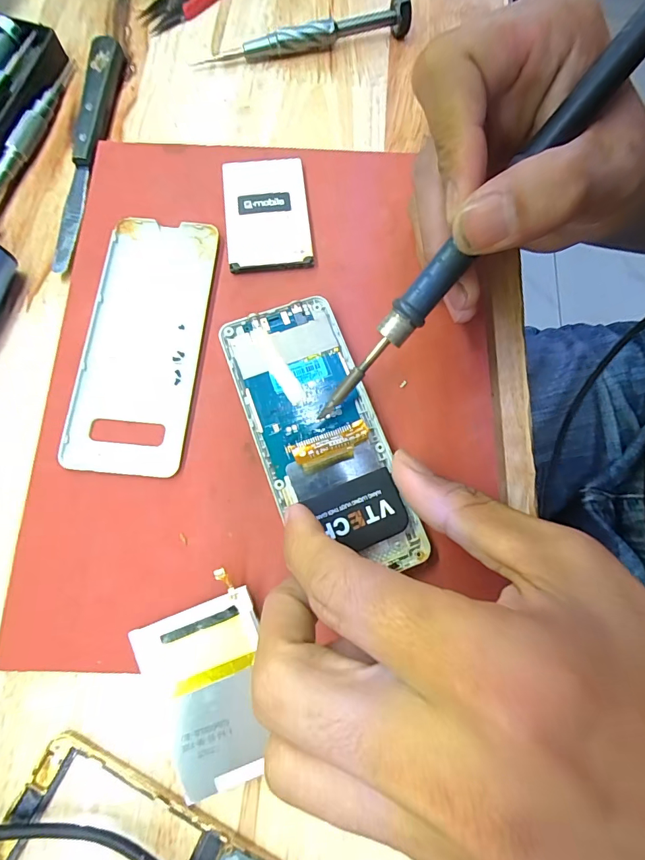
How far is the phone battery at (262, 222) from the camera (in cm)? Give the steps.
Edges: (266, 159), (266, 270)
True span across the view ≈ 5.4 cm
Span in pixels = 270 − 159 = 111 px
Focal length ≈ 410 px
Distance = focal length × true span ÷ span in pixels = 410 × 5.4 ÷ 111 = 19.9 cm
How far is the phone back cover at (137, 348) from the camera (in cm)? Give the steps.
Edges: (155, 220), (110, 473)
True span across the view ≈ 11.5 cm
Span in pixels = √((155 − 110)² + (473 − 220)²) = 257 px
Distance = focal length × true span ÷ span in pixels = 410 × 11.5 ÷ 257 = 18.3 cm
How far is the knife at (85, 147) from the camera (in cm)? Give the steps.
Edges: (111, 36), (65, 273)
True span across the view ≈ 12.5 cm
Span in pixels = √((111 − 65)² + (273 − 36)²) = 241 px
Distance = focal length × true span ÷ span in pixels = 410 × 12.5 ÷ 241 = 21.3 cm
